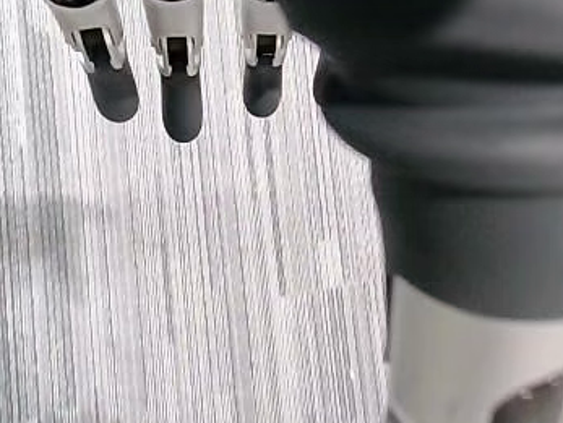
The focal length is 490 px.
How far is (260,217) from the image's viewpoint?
0.64 meters

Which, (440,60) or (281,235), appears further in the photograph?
(281,235)

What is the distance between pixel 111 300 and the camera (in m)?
0.54

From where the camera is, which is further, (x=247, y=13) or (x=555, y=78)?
(x=247, y=13)

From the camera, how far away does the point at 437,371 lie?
0.229ft

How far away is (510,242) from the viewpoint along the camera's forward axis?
0.06m

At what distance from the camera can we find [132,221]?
1.835ft

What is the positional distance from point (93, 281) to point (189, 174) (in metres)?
0.17

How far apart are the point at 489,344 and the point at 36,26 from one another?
0.60 metres

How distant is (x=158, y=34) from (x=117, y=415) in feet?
1.67

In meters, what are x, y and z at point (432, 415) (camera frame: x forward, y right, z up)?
(0.074, 0.021, -0.028)

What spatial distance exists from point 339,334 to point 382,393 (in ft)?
0.35

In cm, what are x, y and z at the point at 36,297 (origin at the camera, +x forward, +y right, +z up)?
(50.6, -26.7, -9.4)

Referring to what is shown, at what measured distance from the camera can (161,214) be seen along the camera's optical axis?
22.69 inches

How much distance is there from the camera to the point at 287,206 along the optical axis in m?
0.66

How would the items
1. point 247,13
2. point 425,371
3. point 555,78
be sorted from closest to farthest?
point 555,78 < point 425,371 < point 247,13

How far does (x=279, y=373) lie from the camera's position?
2.086ft

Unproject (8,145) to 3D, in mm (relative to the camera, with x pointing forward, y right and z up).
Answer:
(501, -300, 73)

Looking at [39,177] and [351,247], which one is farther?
[351,247]

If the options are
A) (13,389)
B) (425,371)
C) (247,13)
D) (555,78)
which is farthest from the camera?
(13,389)

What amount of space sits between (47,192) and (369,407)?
505mm

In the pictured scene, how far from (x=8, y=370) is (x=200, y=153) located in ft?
1.07

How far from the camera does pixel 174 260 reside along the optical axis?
0.58 meters
